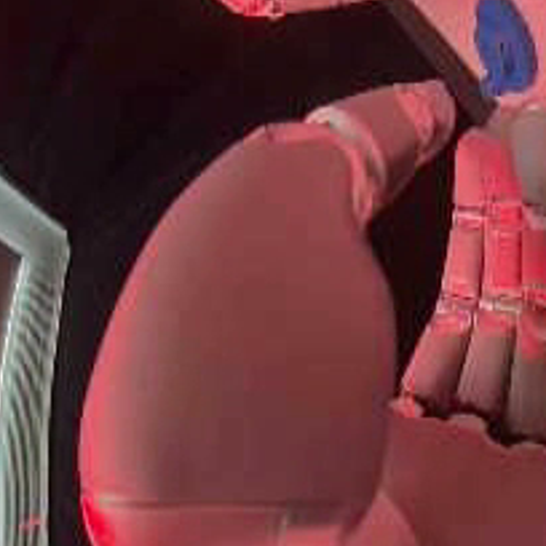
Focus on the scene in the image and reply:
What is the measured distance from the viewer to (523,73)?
17.4 centimetres

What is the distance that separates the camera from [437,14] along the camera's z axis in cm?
29.9

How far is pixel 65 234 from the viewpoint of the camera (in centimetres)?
161.0

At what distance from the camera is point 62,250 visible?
158.7cm

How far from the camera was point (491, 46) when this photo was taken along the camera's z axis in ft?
0.616
